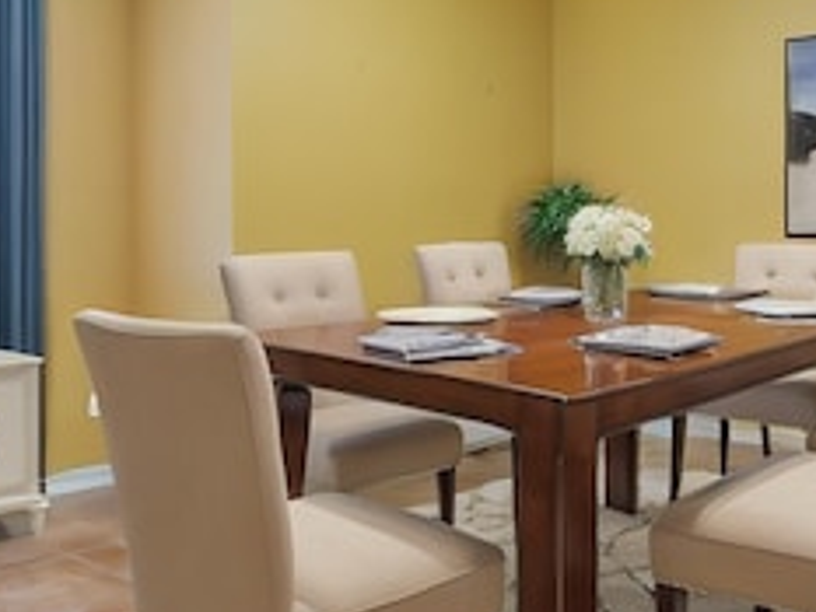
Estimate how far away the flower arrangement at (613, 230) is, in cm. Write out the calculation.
Endpoints: (564, 234), (652, 234)
True size ≈ 23.2 cm
Size in the image = 652 − 564 = 88 px
Focal length ≈ 970 px
Depth = focal length × true size ÷ size in the image = 970 × 23.2 ÷ 88 = 255.7 cm
